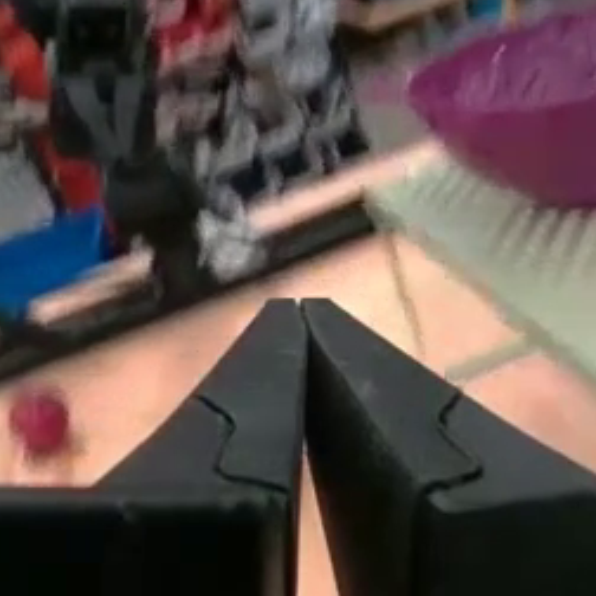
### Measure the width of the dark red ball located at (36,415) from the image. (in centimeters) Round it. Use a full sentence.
The physical width of the dark red ball located at (36,415) comes out to 5 cm.

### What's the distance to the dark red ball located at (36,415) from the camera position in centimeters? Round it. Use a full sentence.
From where the picture was taken, the dark red ball located at (36,415) is about 59 cm away.

